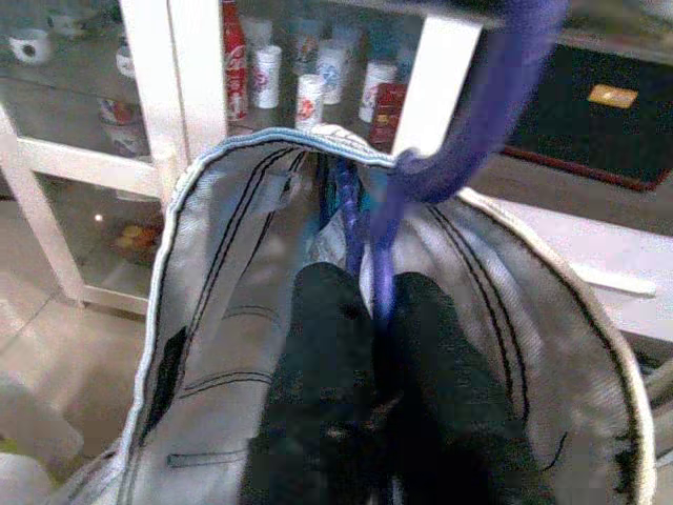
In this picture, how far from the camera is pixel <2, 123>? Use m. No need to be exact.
0.66 m

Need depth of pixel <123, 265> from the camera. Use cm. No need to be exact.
95 cm

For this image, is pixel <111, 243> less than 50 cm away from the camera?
no

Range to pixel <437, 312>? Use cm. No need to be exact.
7 cm

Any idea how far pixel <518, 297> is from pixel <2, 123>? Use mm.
827 mm

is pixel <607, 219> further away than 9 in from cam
yes

